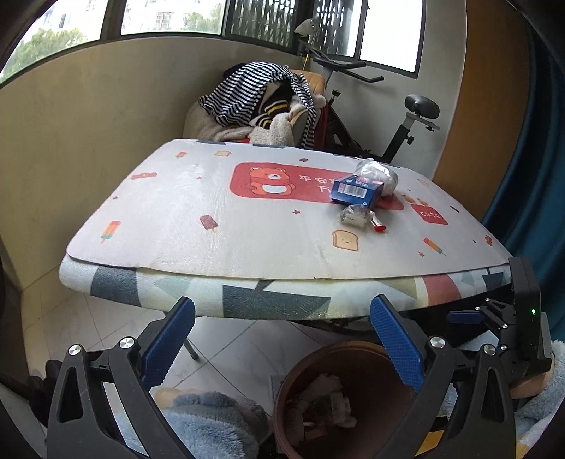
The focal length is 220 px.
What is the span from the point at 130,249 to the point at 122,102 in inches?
35.78

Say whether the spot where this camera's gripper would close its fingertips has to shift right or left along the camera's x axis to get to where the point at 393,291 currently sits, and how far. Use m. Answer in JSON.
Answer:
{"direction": "right", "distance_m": 0.145}

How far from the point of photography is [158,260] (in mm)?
236

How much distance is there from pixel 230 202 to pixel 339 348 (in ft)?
1.045

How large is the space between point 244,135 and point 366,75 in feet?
3.356

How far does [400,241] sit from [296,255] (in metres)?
0.191

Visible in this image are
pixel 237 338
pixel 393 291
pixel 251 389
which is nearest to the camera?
pixel 393 291

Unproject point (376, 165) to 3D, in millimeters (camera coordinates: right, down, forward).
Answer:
(223, -162, 453)

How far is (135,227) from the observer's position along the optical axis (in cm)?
27.4

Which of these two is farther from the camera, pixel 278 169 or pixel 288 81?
pixel 288 81

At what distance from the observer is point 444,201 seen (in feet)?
1.713

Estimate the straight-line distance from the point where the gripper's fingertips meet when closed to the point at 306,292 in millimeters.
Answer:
114

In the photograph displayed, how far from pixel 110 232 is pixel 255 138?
704 millimetres

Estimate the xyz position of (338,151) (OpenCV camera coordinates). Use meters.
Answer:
(0.345, -0.502, 1.216)

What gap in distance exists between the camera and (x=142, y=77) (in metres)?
0.651

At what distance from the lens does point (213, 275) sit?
0.771ft

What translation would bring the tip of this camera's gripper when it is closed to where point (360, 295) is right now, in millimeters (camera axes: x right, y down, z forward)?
(95, 37, 110)

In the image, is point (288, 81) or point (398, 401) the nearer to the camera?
point (398, 401)

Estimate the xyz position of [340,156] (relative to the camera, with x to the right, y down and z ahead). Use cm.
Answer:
(19.5, -25.7, 66.3)

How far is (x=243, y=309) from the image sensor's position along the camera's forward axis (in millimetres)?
216

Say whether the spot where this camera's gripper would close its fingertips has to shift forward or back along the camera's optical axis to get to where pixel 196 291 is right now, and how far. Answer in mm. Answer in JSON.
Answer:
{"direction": "forward", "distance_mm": 88}

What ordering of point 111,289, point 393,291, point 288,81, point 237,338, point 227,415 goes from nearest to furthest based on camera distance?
point 111,289
point 393,291
point 227,415
point 237,338
point 288,81

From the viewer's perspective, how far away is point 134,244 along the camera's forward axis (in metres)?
0.250

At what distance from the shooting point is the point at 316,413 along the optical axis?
38.6 cm

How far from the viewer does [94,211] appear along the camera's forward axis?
2.576ft

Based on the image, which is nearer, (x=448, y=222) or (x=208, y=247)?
(x=208, y=247)

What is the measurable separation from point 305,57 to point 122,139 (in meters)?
1.425
